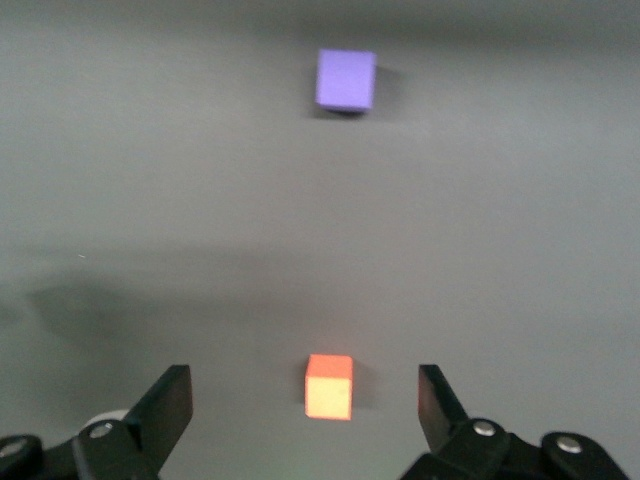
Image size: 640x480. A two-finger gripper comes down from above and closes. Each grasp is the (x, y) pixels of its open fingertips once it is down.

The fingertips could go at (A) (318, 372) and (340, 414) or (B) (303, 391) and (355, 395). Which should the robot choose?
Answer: B

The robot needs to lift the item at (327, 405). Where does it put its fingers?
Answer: [[301, 383], [357, 388]]

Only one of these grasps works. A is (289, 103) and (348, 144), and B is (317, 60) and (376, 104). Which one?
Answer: B

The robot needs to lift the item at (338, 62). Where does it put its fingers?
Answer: [[312, 81], [379, 86]]

